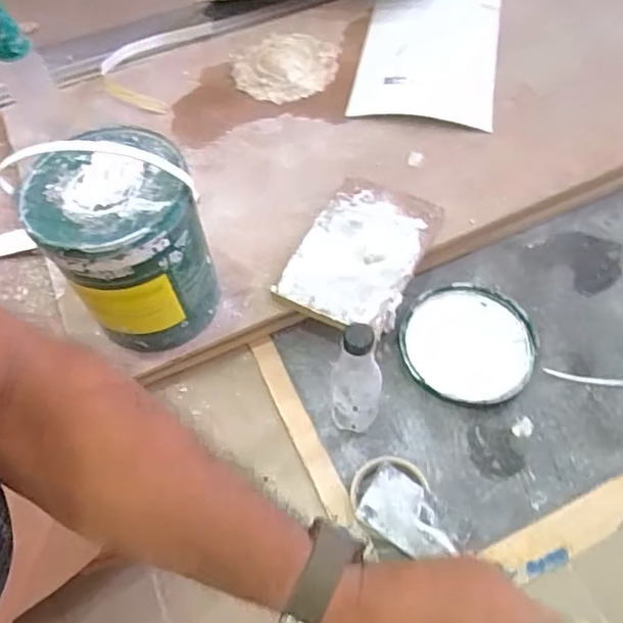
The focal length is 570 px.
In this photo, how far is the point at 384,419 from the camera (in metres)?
0.697

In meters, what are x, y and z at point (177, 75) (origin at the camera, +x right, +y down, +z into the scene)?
(-0.233, -0.410, 0.991)

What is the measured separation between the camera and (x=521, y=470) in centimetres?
65.6

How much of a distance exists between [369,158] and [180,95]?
356 mm

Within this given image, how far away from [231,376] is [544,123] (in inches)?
23.64

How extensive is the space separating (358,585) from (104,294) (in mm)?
432

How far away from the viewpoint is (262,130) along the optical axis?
3.012 feet

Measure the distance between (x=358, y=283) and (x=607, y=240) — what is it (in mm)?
372

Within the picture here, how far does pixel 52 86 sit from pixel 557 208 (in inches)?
32.72

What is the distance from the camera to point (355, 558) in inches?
11.16

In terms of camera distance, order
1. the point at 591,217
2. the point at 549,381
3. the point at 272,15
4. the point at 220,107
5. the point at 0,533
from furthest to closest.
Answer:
the point at 272,15
the point at 220,107
the point at 591,217
the point at 549,381
the point at 0,533

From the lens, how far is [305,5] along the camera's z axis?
43.95 inches

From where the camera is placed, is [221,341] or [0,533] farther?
[221,341]

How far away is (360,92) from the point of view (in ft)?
3.045

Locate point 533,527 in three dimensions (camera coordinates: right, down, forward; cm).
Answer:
(24.1, 23.5, 62.1)

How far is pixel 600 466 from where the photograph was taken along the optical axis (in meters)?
0.653

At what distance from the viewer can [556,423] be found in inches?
26.84

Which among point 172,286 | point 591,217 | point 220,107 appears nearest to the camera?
point 172,286

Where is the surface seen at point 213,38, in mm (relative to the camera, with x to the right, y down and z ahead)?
(-189, -530, 1108)

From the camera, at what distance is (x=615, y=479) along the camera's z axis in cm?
64.0

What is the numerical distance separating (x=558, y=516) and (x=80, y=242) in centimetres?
57.5

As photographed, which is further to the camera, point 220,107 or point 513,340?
point 220,107
